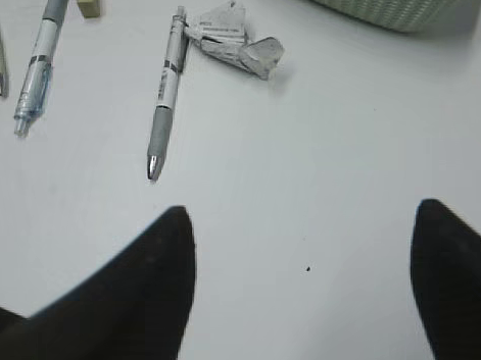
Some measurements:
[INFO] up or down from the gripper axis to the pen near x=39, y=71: Down.
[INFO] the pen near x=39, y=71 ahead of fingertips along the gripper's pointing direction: 10.1 inches.
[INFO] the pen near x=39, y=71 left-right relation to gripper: Left.
